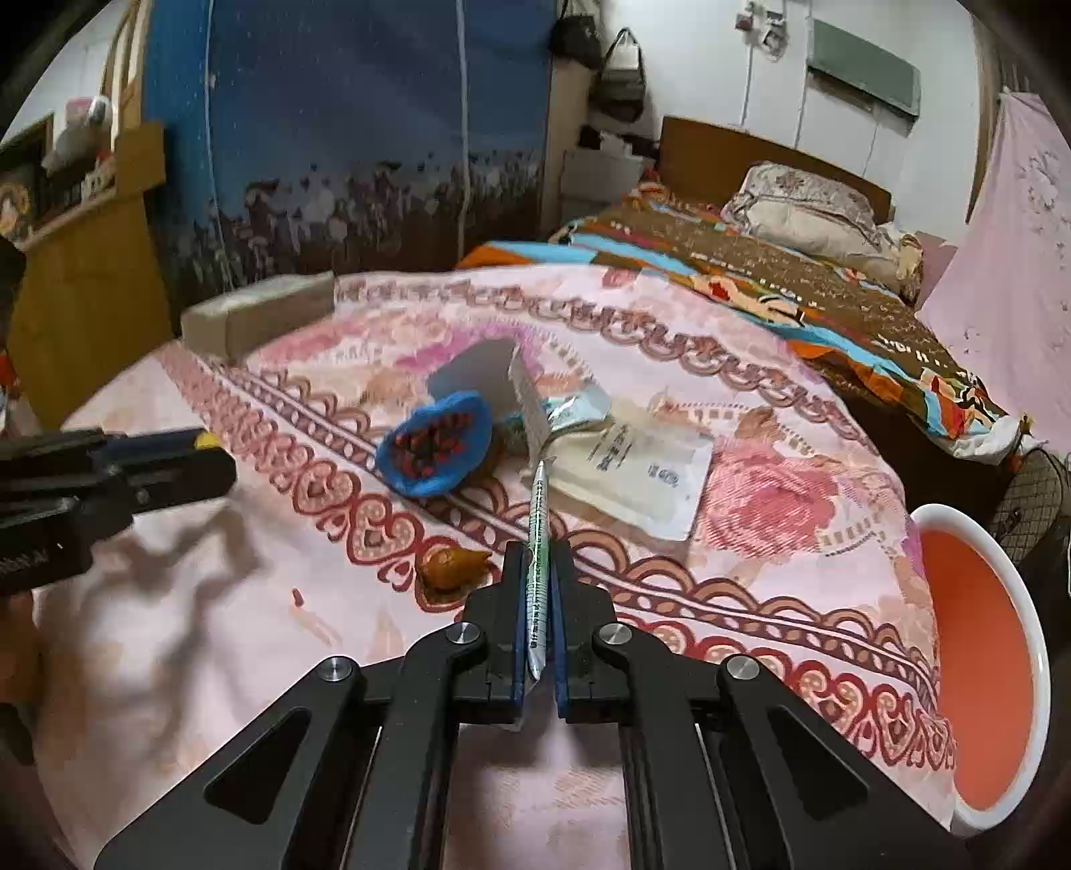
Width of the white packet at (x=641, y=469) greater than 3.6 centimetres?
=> yes
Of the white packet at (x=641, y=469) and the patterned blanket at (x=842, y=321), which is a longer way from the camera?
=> the patterned blanket
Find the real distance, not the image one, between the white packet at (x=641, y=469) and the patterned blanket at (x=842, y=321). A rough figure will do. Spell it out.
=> ninety-nine centimetres
